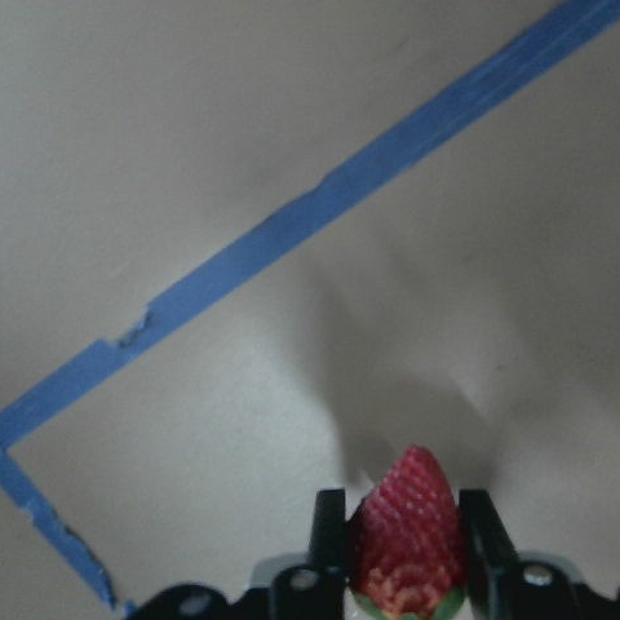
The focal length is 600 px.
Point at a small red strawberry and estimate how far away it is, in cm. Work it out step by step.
Position in the image: (404, 526)
Opposite edges: (348, 535), (461, 531)
Size in pixels = √((461 - 348)² + (535 - 531)²) = 113 px
Physical size ≈ 2.5 cm
Distance from the camera = focal length × physical size / size in pixels = 600 × 2.5 / 113 = 13.3 cm
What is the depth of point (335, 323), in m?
0.153
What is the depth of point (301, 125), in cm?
14.2
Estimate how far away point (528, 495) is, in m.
0.159
